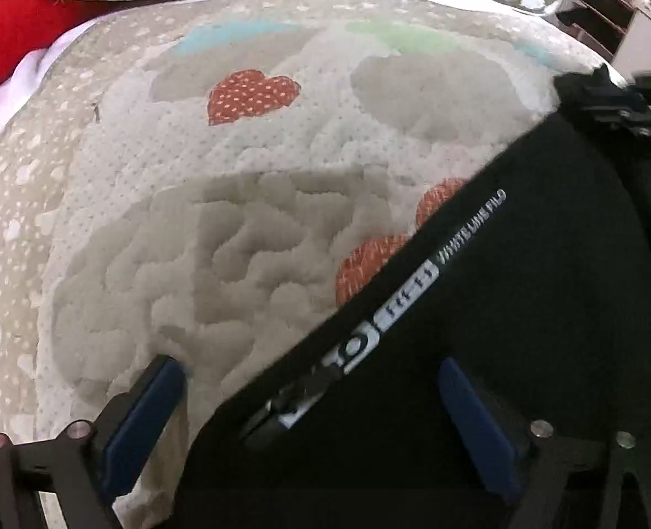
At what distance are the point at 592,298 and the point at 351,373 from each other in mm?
118

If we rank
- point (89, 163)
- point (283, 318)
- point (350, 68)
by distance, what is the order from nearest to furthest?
point (283, 318) < point (89, 163) < point (350, 68)

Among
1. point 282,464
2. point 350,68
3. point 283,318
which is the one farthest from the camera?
point 350,68

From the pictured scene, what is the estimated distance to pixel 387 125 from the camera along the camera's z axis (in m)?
0.15

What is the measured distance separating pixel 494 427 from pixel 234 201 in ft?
0.38

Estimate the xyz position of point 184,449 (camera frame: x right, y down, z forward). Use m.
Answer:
(-0.044, 0.059, 0.090)

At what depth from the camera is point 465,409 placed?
0.09m

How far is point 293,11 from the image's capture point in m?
0.22

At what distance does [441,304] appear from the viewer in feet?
0.38

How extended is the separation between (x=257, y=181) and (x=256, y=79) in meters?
0.07

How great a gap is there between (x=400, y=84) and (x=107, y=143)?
15.6 cm

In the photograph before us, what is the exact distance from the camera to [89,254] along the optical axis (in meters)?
0.11

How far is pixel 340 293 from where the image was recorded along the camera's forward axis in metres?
0.12

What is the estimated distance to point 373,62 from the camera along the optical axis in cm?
16.8

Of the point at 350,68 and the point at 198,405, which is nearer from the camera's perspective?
the point at 198,405

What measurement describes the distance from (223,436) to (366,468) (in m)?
0.04

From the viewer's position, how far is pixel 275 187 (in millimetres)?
132

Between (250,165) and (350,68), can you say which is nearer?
(250,165)

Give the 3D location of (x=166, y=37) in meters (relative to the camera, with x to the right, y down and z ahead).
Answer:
(-0.120, -0.175, 0.198)

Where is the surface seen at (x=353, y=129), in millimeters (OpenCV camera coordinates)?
(13, -61, 146)

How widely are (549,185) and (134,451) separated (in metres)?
0.20

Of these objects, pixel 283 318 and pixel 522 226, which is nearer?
pixel 283 318

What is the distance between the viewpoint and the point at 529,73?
0.684ft
